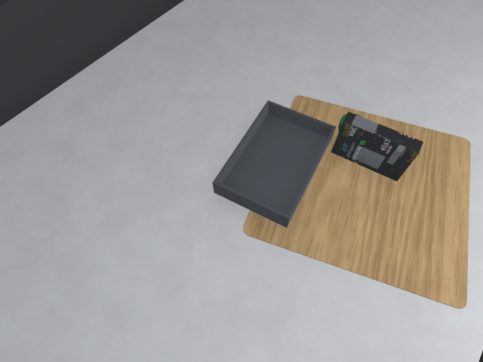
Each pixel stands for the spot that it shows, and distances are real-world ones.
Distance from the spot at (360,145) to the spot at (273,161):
6.0 inches
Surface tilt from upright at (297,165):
90°
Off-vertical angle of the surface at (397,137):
90°
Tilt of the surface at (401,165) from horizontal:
90°
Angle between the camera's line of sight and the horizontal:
59°
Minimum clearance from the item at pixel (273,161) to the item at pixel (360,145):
0.4 inches
